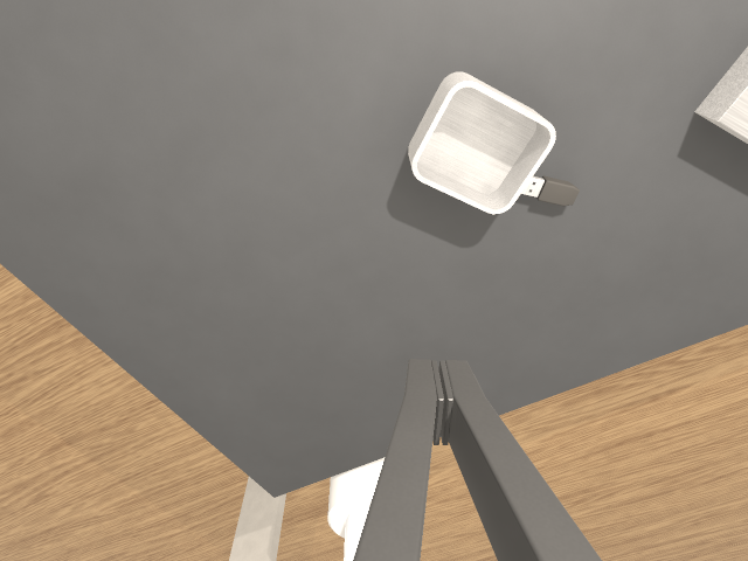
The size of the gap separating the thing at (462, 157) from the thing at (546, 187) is 8mm.
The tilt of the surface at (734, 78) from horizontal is 90°.
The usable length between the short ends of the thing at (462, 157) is 64mm.
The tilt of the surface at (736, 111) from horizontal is 1°.
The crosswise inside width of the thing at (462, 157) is 56mm.
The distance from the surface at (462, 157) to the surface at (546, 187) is 59mm.
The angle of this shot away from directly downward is 33°.
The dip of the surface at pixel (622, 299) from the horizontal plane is 0°.
